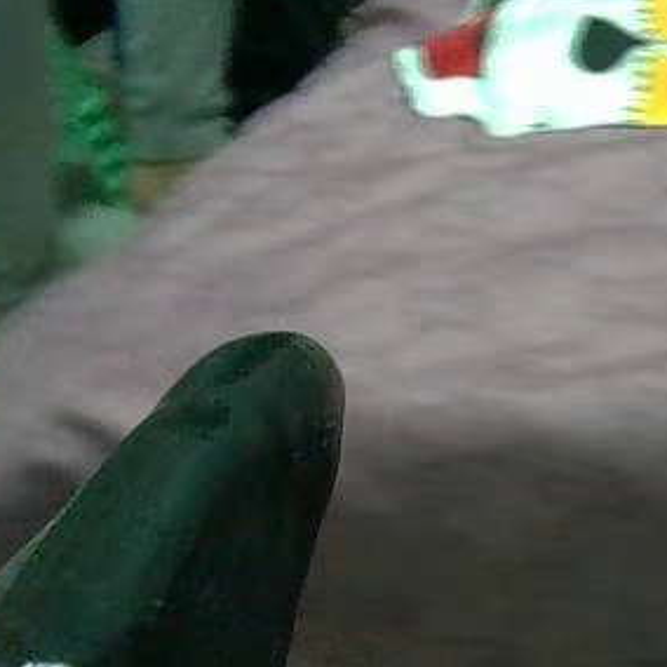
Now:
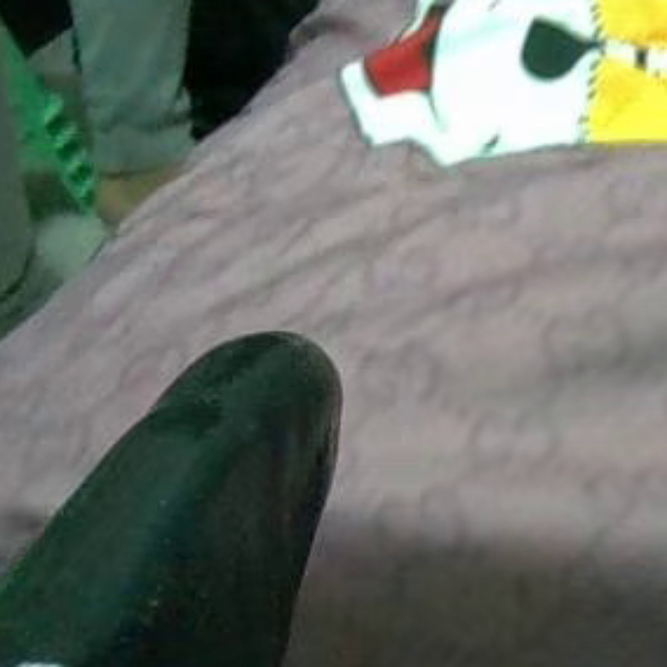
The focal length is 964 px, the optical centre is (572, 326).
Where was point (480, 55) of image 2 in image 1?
[531, 45]
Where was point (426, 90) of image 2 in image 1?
[478, 74]
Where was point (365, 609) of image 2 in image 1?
[410, 528]
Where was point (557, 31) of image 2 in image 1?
[608, 28]
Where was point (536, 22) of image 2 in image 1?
[587, 19]
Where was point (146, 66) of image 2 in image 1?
[188, 60]
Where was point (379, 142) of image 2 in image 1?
[432, 116]
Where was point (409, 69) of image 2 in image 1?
[462, 55]
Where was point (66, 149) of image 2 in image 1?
[100, 141]
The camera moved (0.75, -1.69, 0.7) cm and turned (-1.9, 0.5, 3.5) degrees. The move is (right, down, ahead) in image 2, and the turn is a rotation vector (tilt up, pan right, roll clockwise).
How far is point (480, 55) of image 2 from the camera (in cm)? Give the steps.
Match in image 1: (531, 45)
Lens distortion: small
With the camera's turn undone = (531, 45) rotated by (1.9, -0.5, -3.5) degrees = (504, 13)
Parallax in y = 13 - 55 = -42 px
Pixels from centre = 13 - 326 = -313 px
Depth = (focal length * move down - pixels from centre * move ahead) / parallax = (964 * (-1.69) - (-313) * 0.7) / (-42) = (-1629.16 - (-219.1)) / (-42) = -1410.06 / (-42) = 33.6 cm
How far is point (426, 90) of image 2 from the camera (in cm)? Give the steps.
Match in image 1: (478, 74)
Lens distortion: small
With the camera's turn undone = (478, 74) rotated by (1.9, -0.5, -3.5) degrees = (452, 46)
Parallax in y = 46 - 90 = -44 px
Pixels from centre = 46 - 326 = -280 px
Depth = (focal length * move down - pixels from centre * move ahead) / parallax = (964 * (-1.69) - (-280) * 0.7) / (-44) = (-1629.16 - (-196)) / (-44) = -1433.16 / (-44) = 32.6 cm
